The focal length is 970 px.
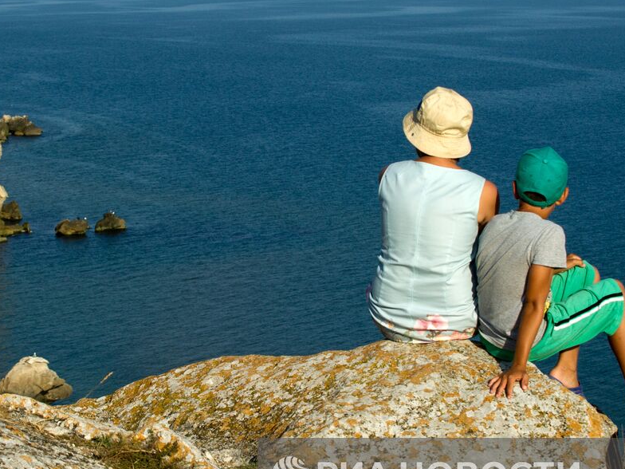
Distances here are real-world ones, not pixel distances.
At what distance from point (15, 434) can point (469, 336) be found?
3.38 meters

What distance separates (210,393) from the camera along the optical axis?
8056 millimetres

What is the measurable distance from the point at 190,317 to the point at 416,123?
44.0 metres

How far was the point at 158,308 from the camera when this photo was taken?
5199cm

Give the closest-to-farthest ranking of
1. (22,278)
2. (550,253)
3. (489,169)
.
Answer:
1. (550,253)
2. (22,278)
3. (489,169)

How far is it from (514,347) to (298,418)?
1.64m

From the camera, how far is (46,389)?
4034 cm

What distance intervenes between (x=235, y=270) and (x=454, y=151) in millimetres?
51445

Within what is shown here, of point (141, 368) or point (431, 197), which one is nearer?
point (431, 197)

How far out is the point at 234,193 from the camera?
76.4 meters

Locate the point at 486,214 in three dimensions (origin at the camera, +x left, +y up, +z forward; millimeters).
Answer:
(-1244, 139, 6998)

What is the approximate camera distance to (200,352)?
45823mm

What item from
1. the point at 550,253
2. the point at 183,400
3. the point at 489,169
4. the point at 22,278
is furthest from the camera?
the point at 489,169

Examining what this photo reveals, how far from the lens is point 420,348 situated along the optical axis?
288 inches

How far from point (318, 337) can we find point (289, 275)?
10.1 m

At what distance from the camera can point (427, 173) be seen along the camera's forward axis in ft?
22.9

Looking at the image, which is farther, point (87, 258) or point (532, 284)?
point (87, 258)

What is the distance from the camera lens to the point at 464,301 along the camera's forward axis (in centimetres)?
723

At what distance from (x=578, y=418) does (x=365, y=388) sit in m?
1.48

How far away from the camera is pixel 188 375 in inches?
335

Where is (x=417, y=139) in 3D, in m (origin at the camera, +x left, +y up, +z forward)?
(-0.76, 0.68, 7.06)

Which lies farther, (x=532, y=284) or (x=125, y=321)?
(x=125, y=321)

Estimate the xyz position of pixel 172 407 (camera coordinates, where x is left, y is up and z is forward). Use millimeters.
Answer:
(1169, -1442, 8006)
